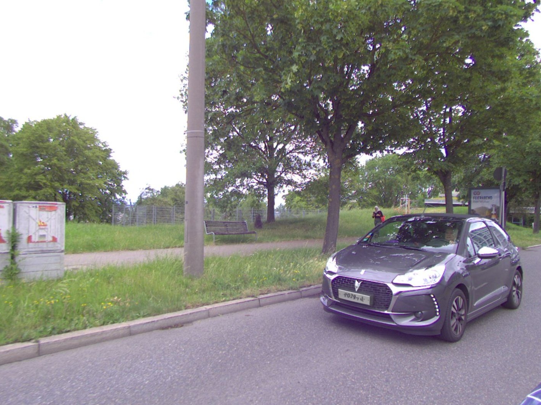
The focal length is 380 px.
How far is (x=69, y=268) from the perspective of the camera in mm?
6972

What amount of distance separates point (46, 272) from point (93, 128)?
1868 inches

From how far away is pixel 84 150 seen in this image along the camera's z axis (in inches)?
1598

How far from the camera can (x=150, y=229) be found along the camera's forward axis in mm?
15320

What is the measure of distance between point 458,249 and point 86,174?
41.1 metres

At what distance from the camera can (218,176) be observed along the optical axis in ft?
68.3

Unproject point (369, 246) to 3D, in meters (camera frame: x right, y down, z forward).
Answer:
(1.37, 0.59, 5.51)

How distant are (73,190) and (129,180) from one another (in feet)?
36.6

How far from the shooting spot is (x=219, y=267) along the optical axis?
792 centimetres

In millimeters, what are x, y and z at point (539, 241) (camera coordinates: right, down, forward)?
(13176, 1871, 20191)

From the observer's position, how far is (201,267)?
792 cm

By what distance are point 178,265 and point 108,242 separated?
14.5 ft

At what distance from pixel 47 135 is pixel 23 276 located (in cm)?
4000

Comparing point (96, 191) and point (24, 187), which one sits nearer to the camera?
point (24, 187)

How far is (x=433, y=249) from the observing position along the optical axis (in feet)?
16.8

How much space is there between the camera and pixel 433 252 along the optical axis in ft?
16.0

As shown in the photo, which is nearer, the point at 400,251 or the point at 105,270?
the point at 400,251

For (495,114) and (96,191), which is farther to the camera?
(96,191)

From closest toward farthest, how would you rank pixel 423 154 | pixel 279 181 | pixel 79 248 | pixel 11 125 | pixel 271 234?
pixel 79 248, pixel 423 154, pixel 271 234, pixel 279 181, pixel 11 125

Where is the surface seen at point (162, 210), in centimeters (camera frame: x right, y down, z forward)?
(-1505, 105, 5205)

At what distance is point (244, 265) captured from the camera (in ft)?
26.1

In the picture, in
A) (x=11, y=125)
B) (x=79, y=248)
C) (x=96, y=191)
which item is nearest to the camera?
(x=79, y=248)

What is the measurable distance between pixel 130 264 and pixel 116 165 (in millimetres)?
43734
